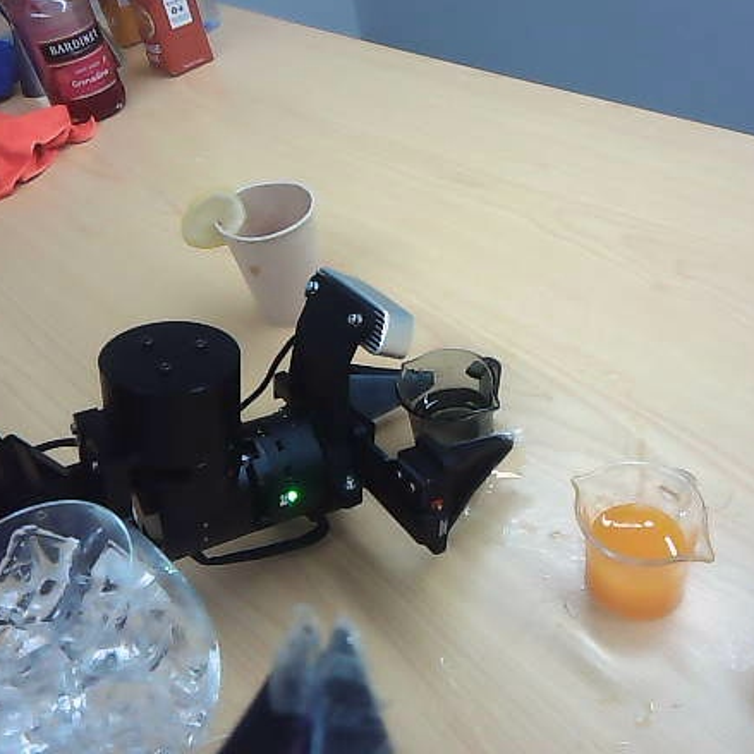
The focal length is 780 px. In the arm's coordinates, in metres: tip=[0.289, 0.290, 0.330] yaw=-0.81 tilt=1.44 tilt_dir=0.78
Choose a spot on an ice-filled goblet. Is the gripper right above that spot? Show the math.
Ice-filled goblet: at (72, 643)
Where the gripper would land: below the picture
Error right in the picture ~ -0.112 m
Error up in the picture ~ 0.079 m
Picture right, in the arm's axes = (cos(yaw), sin(yaw)) = (cos(-0.81), sin(-0.81)) = (0.689, -0.724)
Picture up, in the arm's axes = (-sin(yaw), cos(yaw)) = (0.724, 0.689)
Move = error right * picture right + error up * picture up = -0.112 * (0.689, -0.724) + 0.079 * (0.724, 0.689) = (-0.020, 0.136) m
Goal = tip + move = (0.289, 0.290) + (-0.020, 0.136) = (0.269, 0.426) m
Distance to move = sqrt((-0.020)**2 + 0.136**2) = 0.137 m
Lined up (within 0.02 m)? 0.137 >= 0.02, so no
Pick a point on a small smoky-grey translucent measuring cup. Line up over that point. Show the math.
Small smoky-grey translucent measuring cup: at (449, 392)
Where the gripper would land: below the picture
Error right in the picture ~ 0.003 m
Error up in the picture ~ 0.295 m
Picture right, in the arm's axes = (cos(yaw), sin(yaw)) = (cos(-0.81), sin(-0.81)) = (0.689, -0.724)
Picture up, in the arm's axes = (-sin(yaw), cos(yaw)) = (0.724, 0.689)
Move = error right * picture right + error up * picture up = 0.003 * (0.689, -0.724) + 0.295 * (0.724, 0.689) = (0.216, 0.201) m
Goal = tip + move = (0.289, 0.290) + (0.216, 0.201) = (0.505, 0.491) m
Distance to move = sqrt(0.216**2 + 0.201**2) = 0.295 m
Lined up before the move (within 0.02 m)? 0.295 >= 0.02, so no
